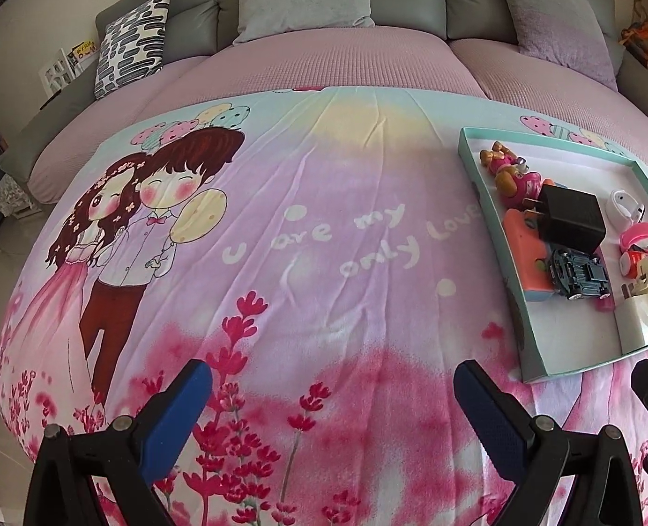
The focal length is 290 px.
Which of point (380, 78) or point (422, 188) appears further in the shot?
point (380, 78)

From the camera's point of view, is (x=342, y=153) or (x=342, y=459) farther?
(x=342, y=153)

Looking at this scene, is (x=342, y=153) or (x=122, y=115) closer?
(x=342, y=153)

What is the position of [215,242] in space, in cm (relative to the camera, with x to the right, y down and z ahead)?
(-9.3, -1.9, 23.5)

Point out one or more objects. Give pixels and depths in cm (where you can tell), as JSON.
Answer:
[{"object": "teal-rimmed tray", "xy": [492, 221], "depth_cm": 19.0}, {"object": "black charger", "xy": [571, 216], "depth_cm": 14.1}, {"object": "cloth", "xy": [323, 239], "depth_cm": 22.1}, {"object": "black toy car", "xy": [578, 274], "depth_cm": 13.7}, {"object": "pink toy dog", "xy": [515, 178], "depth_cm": 18.4}, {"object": "white charger", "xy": [644, 321]}]

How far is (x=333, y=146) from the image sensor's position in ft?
0.91

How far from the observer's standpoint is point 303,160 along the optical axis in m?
0.27

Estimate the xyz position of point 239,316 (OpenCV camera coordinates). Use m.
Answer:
(-0.060, 0.037, 0.194)

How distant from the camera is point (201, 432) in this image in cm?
14.9

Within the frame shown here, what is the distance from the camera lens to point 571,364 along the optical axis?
0.14m

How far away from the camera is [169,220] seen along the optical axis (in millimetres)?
260

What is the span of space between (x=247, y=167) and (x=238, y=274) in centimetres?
12.7

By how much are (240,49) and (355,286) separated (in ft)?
2.45

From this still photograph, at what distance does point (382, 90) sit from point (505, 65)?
383mm

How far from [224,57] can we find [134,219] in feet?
1.91

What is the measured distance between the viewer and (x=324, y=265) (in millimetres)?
209

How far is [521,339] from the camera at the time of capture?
146mm

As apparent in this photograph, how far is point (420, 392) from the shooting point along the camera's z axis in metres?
0.15
